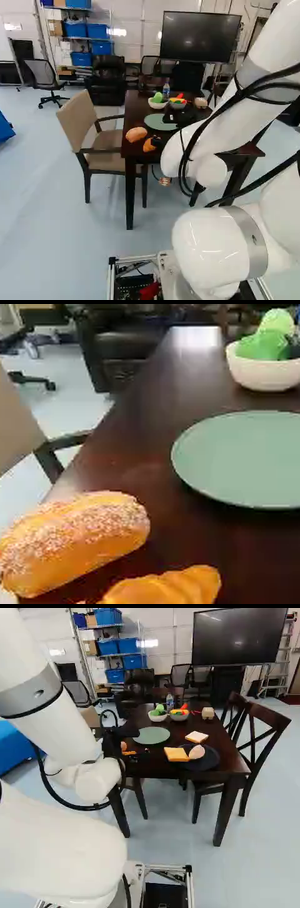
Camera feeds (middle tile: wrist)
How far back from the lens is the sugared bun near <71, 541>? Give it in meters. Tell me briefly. It's about 0.309 m away.
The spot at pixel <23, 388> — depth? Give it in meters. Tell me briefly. Close to 3.240 m.
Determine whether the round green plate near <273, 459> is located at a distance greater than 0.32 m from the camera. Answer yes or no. Yes
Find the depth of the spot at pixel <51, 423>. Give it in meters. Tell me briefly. 2.579 m, roughly.
